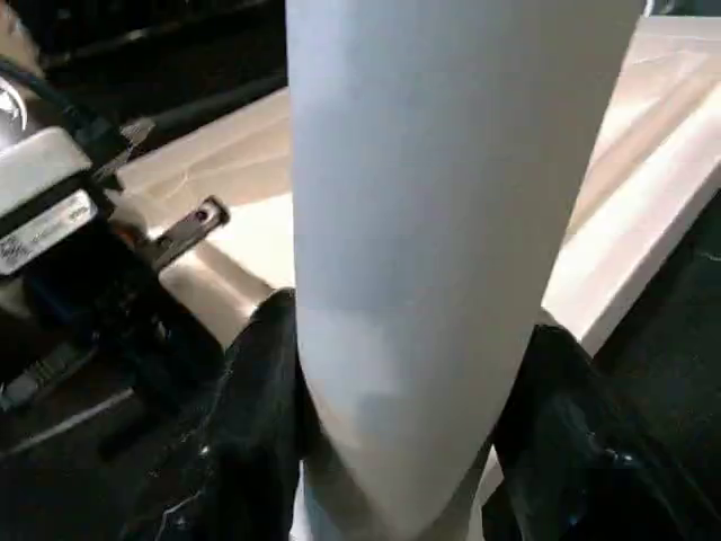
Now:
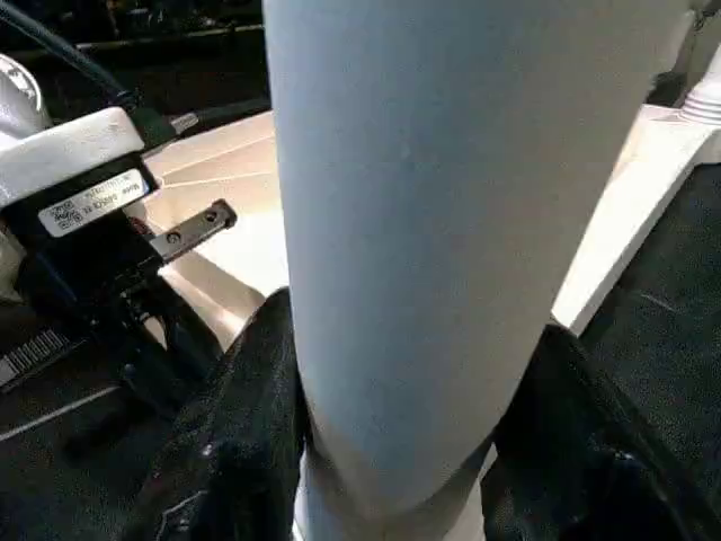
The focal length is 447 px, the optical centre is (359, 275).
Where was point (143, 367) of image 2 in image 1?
[157, 373]
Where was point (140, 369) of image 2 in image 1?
[154, 374]
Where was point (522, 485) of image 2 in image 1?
on the gripper
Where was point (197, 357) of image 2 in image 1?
[208, 360]
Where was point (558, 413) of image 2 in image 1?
on the gripper
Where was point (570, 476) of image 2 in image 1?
on the gripper
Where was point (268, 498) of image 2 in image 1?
on the gripper
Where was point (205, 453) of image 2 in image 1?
on the gripper
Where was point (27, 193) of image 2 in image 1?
out of view
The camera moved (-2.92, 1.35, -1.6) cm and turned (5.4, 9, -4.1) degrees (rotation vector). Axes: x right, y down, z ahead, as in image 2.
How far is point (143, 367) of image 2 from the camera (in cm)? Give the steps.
Match in image 1: (157, 373)
Lens distortion: small
With the camera's turn undone = (157, 373) rotated by (-5.4, -9, 4.1) degrees = (49, 410)
Parallax in x = 49 − 143 = -94 px
Pixels from centre = 49 − 359 = -310 px
Depth = (focal length × move right − pixels from centre × move ahead) / parallax = (447 × (-2.92) − (-310) × (-1.6)) / (-94) = (-1305.24 − 496) / (-94) = -1801.24 / (-94) = 19.2 cm
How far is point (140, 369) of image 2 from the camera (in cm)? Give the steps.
Match in image 1: (154, 374)
Lens distortion: small
With the camera's turn undone = (154, 374) rotated by (-5.4, -9, 4.1) degrees = (45, 411)
Parallax in x = 45 − 140 = -95 px
Pixels from centre = 45 − 359 = -314 px
Depth = (focal length × move right − pixels from centre × move ahead) / parallax = (447 × (-2.92) − (-314) × (-1.6)) / (-95) = (-1305.24 − 502.4) / (-95) = -1807.64 / (-95) = 19.0 cm
